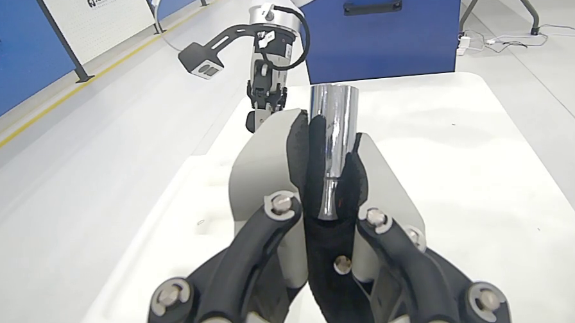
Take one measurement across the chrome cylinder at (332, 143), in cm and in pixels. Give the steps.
True size ≈ 5.5 cm
Opposite edges: (329, 219), (335, 84)
Apparent size = √((335 − 329)² + (219 − 84)²) = 135 px
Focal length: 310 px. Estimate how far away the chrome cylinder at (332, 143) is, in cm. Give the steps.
Distance = focal length × true size / apparent size = 310 × 5.5 / 135 = 12.6 cm
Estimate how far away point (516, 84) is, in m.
1.834
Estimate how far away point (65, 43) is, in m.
2.860
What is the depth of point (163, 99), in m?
2.379
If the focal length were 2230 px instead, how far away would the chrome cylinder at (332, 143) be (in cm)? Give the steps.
Distance = focal length × true size / apparent size = 2230 × 5.5 / 135 = 90.9 cm
